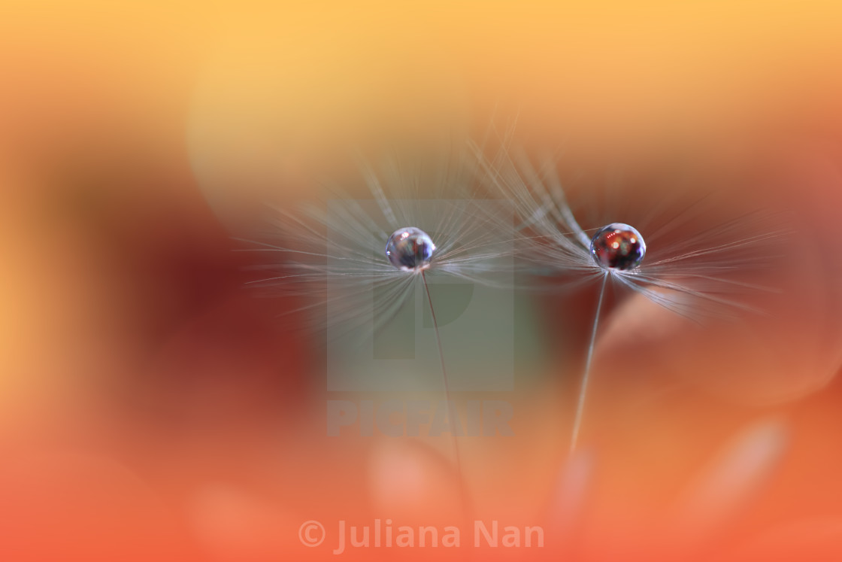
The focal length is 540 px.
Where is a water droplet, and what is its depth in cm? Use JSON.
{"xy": [618, 247], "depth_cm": 1.9}
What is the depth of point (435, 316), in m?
0.02
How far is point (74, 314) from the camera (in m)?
0.02
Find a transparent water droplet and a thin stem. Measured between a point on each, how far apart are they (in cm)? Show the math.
Transparent water droplet: at (410, 250), depth ≈ 1.9 cm
Thin stem: at (448, 402), depth ≈ 2.3 cm
Difference in the image plane ≈ 0.7 cm
Depth difference = 2.3 - 1.9 = 0.4 cm
Distance = sqrt(difference in the image plane^2 + depth difference^2) = sqrt(0.7^2 + 0.4^2) = 0.8 cm
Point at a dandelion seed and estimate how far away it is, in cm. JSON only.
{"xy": [398, 274], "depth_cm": 2.3}
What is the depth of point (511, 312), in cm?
2.3
